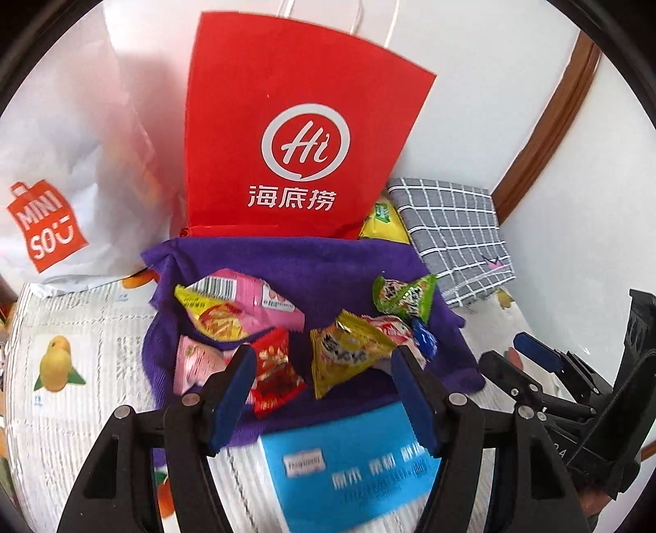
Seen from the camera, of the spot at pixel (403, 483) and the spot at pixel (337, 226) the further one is the spot at pixel (337, 226).
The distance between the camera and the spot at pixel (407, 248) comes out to 35.5 centimeters.
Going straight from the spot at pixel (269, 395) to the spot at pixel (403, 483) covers 12.8 centimeters.
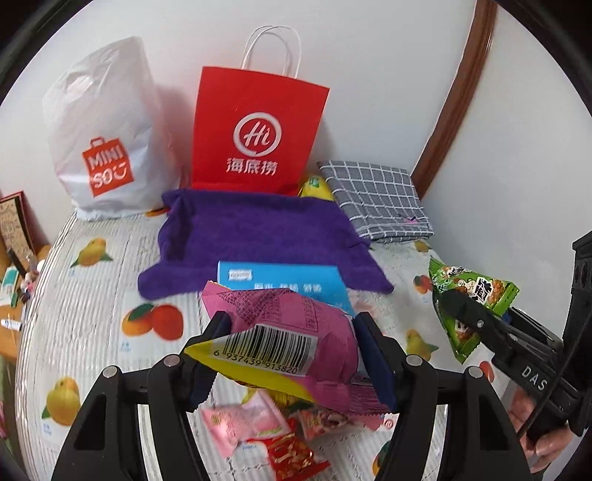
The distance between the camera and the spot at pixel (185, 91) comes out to 32.7 centimeters.
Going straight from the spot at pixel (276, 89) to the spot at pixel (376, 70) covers 30.2 centimeters.
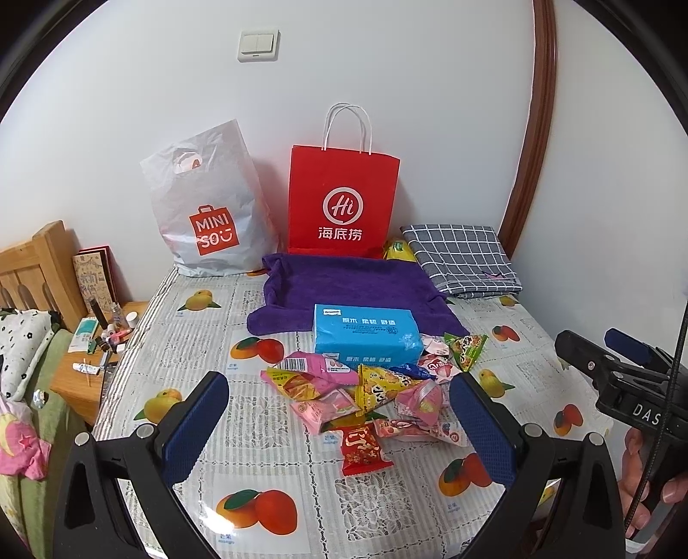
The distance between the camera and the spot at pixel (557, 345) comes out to 12.9 centimeters.
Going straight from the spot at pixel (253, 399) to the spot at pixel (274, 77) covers 62.3 centimeters.
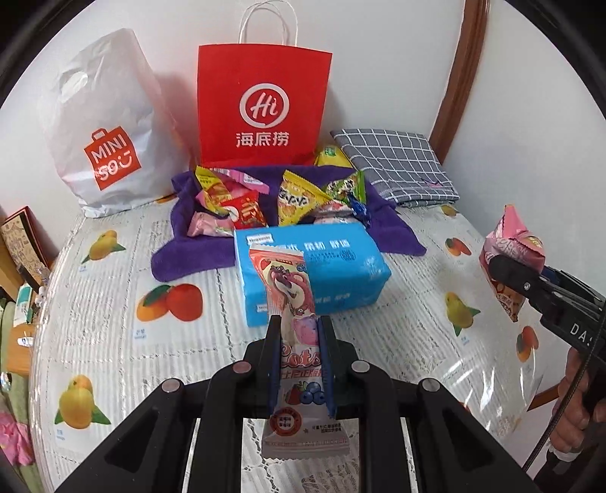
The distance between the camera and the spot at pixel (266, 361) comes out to 7.8 centimeters.
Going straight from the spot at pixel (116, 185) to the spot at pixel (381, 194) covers 47.8 centimeters.
